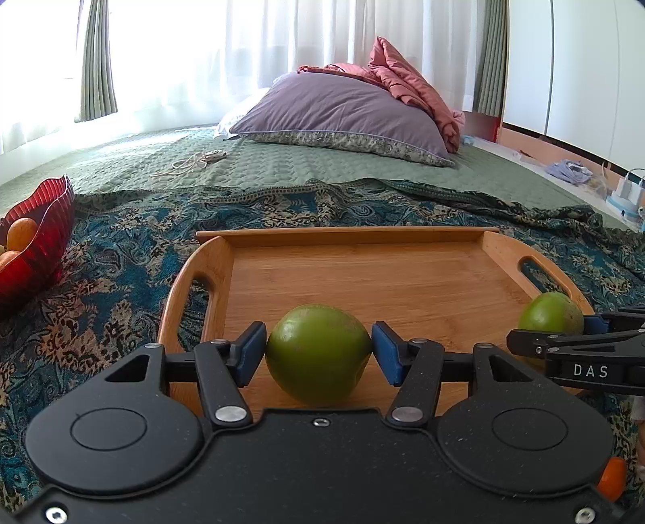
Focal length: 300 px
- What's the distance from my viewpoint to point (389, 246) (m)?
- It's 0.330 metres away.
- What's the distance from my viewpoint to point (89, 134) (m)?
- It's 1.162 metres away.
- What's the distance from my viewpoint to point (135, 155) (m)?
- It's 0.823 metres away.
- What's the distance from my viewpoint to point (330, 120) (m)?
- It's 0.822 metres away.
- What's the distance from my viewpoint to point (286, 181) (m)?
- It's 0.550 metres away.
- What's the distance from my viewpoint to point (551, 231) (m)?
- It's 0.422 metres away.
